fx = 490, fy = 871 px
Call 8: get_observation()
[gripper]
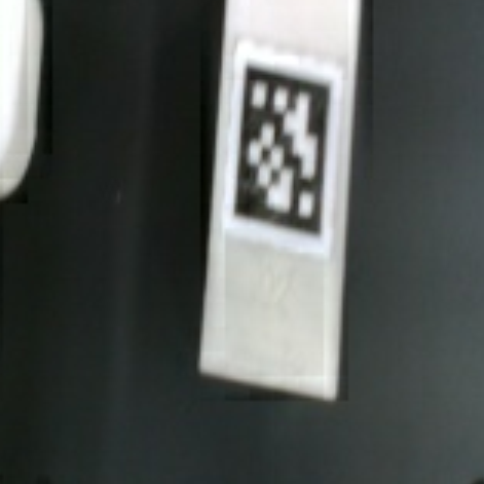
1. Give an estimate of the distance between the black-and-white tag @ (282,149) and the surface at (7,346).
Somewhere around 8.1 cm.
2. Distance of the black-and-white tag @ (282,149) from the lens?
Estimated at 11.2 cm.
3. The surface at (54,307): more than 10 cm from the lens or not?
yes
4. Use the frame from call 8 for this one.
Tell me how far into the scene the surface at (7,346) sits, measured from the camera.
About 13.3 cm from the camera.
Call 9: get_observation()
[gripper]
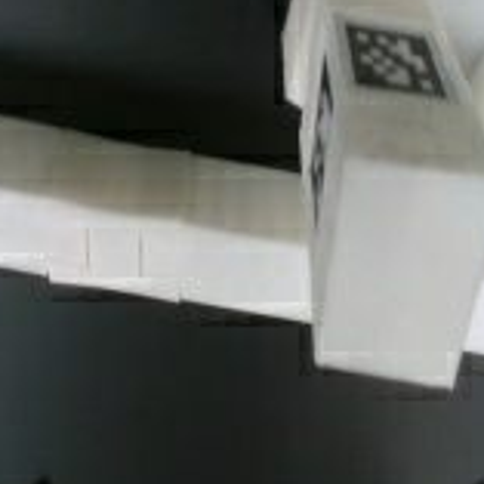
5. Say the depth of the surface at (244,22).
Around 18.2 cm.
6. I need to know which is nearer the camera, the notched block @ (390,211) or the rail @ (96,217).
That's the notched block.
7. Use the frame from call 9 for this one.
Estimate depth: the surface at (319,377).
Its depth is about 23.8 cm.
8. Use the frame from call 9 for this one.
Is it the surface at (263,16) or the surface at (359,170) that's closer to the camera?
The surface at (359,170) is the nearer one.
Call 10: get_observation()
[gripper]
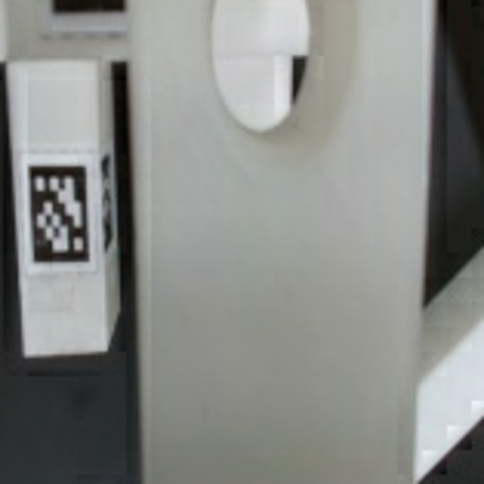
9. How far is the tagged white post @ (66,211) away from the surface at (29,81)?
Best guess: 2.7 cm.
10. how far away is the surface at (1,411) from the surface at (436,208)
It's about 19.5 cm.
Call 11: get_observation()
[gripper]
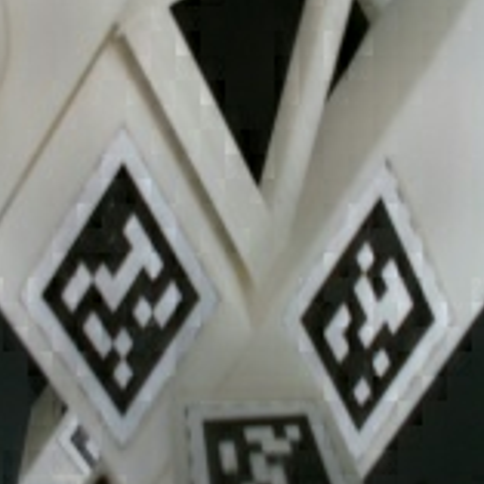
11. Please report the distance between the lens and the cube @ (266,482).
About 8.4 cm from the camera.
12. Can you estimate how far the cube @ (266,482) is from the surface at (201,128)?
It comes to 4.1 cm.
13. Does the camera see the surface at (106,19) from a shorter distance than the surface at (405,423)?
yes
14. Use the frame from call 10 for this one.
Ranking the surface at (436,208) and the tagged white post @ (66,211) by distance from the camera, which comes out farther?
I think the surface at (436,208).
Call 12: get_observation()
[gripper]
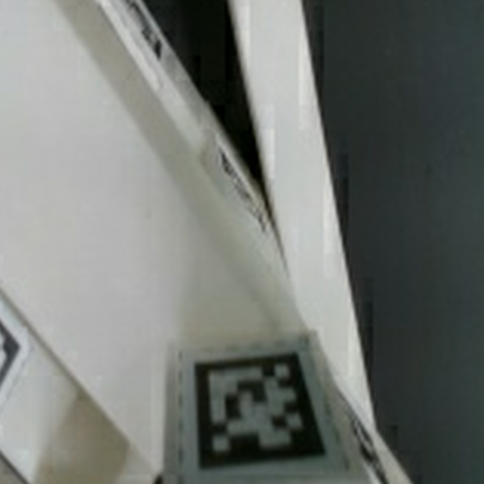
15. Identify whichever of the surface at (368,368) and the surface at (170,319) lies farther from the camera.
It's the surface at (368,368).
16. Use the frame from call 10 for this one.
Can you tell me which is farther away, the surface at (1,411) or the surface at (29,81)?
The farther one is the surface at (1,411).
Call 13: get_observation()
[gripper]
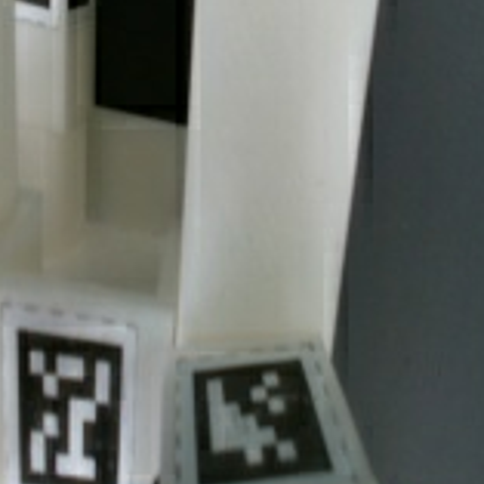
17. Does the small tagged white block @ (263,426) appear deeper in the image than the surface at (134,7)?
no
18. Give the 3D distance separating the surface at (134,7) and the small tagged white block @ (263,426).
Close to 13.4 cm.
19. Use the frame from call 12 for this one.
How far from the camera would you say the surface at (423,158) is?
Maybe 20.6 cm.
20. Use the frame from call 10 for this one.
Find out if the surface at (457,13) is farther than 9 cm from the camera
yes
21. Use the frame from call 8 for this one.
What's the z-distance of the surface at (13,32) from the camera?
Roughly 11.8 cm.
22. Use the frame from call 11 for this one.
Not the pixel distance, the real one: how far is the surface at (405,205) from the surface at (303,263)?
About 2.2 cm.
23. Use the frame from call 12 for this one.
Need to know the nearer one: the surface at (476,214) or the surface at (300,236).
The surface at (300,236), it seems.
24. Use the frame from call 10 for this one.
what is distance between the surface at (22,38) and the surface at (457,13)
About 16.9 cm apart.
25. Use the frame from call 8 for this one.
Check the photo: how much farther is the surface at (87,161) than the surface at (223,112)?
It's 2.5 cm farther away.
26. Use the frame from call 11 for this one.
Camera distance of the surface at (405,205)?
Around 10.1 cm.
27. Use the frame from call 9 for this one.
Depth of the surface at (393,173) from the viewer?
I'd say 9.0 cm.
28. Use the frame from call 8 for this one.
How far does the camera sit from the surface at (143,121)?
14.0 cm from the camera.
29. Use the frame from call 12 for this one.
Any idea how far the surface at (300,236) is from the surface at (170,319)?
The distance is about 6.6 cm.
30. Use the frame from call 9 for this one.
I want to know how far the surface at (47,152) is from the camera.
I'd estimate 18.7 cm.
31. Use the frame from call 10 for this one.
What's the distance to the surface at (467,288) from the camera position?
20.3 cm or so.
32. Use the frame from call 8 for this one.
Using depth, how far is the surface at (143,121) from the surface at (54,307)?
3.8 cm or so.
